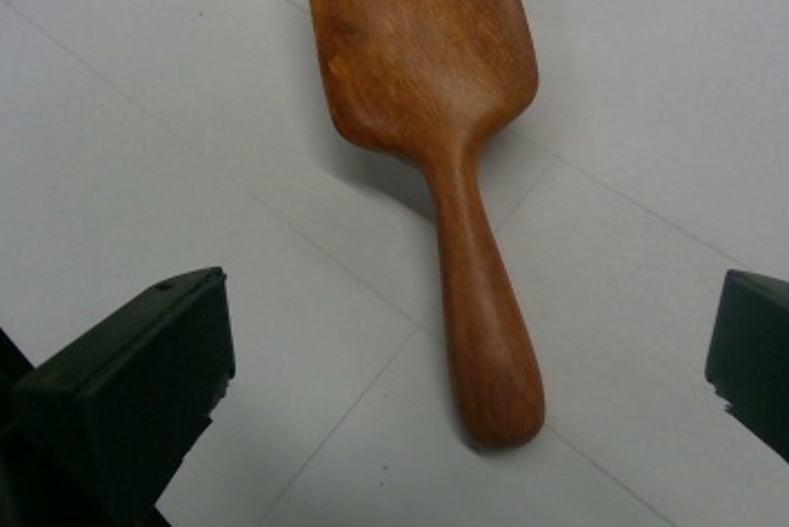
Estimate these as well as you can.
* **the brush handle at (492, 356) physical width (cm):** 2.4
* **the brush handle at (492, 356) span (cm):** 9.5
* **depth at the brush handle at (492, 356) (cm):** 15.6
